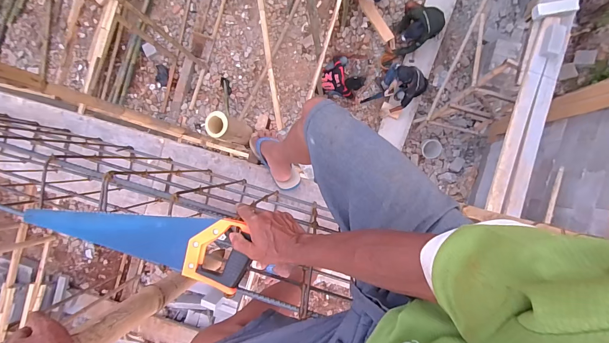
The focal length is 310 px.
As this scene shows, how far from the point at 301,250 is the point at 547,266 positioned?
326mm

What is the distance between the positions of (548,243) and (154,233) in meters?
0.560

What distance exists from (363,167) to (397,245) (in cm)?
19.1

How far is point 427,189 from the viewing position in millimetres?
470

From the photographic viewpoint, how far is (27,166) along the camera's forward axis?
1.133m

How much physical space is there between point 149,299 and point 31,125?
2.887 feet

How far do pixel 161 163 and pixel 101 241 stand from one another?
55.2 cm

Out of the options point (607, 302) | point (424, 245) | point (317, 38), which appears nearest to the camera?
point (607, 302)

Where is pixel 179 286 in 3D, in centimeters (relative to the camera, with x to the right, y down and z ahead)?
(-32.9, 30.1, 81.6)

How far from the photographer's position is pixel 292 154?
0.980 meters

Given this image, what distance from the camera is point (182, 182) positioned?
3.486 feet

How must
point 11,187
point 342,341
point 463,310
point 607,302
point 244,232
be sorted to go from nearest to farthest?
point 607,302 → point 463,310 → point 342,341 → point 244,232 → point 11,187

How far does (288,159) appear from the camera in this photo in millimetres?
987

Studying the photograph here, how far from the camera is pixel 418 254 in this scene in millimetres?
310

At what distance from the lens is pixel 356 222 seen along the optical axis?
51.6 centimetres

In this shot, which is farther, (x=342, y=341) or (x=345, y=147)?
(x=345, y=147)

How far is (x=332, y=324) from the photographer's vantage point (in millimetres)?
512

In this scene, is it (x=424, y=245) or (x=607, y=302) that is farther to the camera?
(x=424, y=245)

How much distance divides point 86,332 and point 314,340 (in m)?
0.388

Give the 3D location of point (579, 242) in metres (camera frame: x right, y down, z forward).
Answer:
(0.172, 0.044, 0.194)

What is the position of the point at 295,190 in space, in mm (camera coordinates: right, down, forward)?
(-29, 62, 1044)

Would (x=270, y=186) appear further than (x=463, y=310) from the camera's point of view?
Yes

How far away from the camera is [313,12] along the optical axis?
2165 mm
